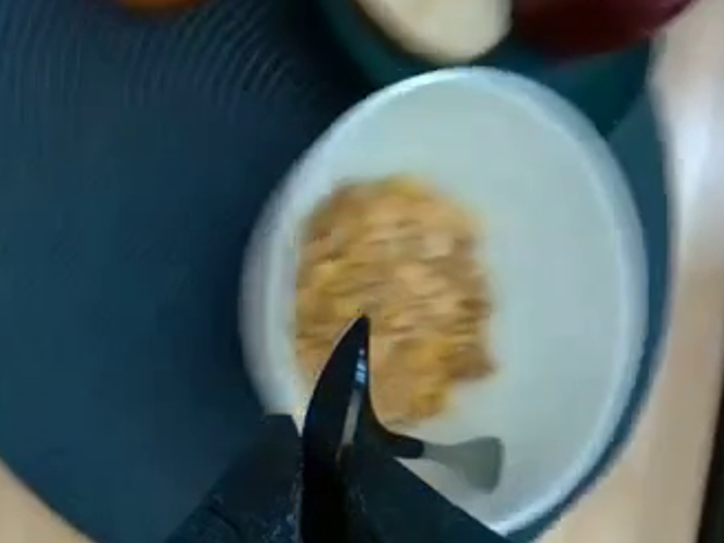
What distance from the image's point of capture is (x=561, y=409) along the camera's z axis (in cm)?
29.0

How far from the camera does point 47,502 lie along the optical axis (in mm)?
233

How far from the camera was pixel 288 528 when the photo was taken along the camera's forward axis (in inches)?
2.68

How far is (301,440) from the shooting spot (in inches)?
3.67

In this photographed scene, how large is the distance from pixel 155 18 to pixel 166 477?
0.182 metres

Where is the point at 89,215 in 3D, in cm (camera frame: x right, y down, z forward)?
(-10.2, -2.1, 25.7)

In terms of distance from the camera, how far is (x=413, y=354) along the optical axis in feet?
0.973

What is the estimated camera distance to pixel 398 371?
291mm

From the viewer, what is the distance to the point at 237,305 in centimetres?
28.5

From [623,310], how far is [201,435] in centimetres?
17.7

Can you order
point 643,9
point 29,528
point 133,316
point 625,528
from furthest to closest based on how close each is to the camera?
1. point 625,528
2. point 643,9
3. point 133,316
4. point 29,528

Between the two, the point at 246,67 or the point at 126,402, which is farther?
the point at 246,67

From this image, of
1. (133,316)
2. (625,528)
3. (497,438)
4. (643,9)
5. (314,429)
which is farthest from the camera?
(625,528)

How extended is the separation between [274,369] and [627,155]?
0.274 meters

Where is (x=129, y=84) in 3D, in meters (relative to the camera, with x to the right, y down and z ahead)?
(-0.091, -0.073, 0.273)

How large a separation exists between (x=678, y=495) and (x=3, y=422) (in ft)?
1.186

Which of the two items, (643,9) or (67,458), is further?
(643,9)

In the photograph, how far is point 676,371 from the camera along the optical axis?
43.6cm

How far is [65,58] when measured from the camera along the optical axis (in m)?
0.261

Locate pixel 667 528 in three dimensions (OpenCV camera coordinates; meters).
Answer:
(0.164, 0.141, 0.415)

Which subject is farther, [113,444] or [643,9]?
[643,9]

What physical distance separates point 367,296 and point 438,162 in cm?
5.9

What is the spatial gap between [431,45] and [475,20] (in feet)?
0.103
